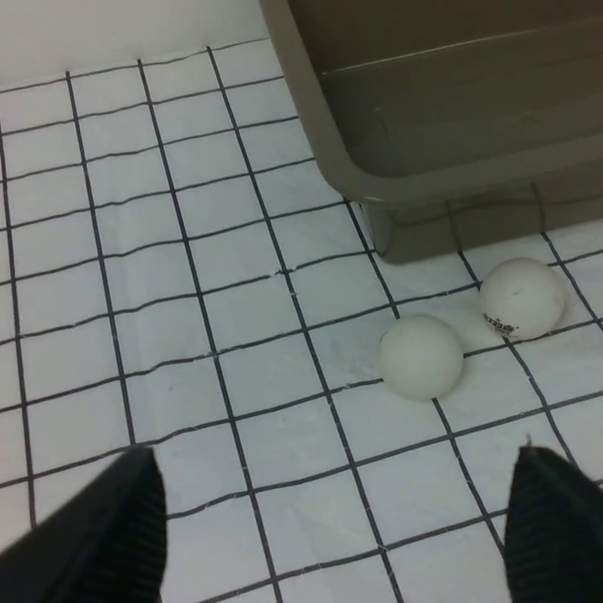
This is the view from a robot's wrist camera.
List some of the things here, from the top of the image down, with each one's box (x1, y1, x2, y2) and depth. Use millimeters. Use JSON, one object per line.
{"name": "white ball", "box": [480, 258, 566, 340], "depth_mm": 357}
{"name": "white ball", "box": [378, 315, 464, 401], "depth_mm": 345}

